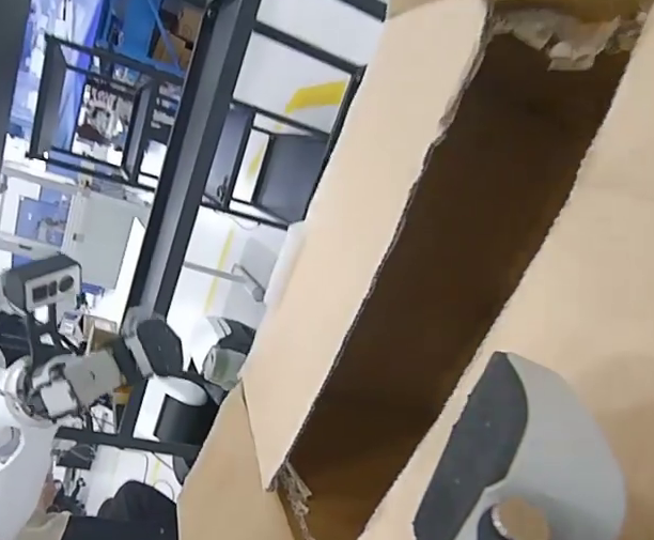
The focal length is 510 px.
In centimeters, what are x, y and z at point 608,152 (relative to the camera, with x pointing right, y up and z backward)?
(7.3, 3.0, -15.0)

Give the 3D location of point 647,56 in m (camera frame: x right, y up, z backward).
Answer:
(0.082, 0.055, -0.150)

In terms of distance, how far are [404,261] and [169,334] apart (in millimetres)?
238

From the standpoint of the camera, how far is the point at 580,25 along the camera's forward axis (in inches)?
7.50

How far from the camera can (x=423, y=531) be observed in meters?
0.089

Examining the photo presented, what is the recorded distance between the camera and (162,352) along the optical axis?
44.9 centimetres

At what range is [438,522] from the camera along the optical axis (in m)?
0.087

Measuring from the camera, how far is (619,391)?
0.416 ft

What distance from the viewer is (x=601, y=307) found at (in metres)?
0.138

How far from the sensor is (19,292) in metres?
0.408

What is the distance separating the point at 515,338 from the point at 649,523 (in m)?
0.058

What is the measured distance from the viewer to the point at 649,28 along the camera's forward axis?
153 millimetres

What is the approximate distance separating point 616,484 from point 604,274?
0.069 metres

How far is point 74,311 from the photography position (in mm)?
476

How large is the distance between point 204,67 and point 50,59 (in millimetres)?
685

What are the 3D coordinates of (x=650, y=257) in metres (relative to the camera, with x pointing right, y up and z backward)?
(0.074, 0.002, -0.131)
